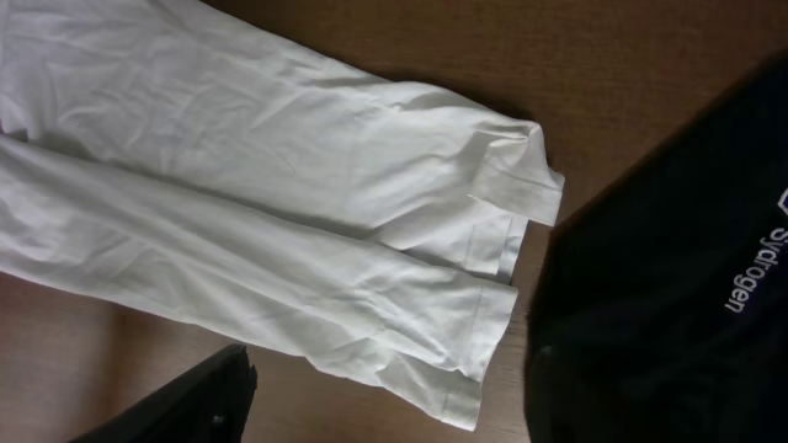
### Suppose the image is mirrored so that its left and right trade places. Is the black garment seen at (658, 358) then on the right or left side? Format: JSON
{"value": "left"}

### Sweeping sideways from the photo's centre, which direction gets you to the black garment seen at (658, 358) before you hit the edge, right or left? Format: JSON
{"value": "right"}

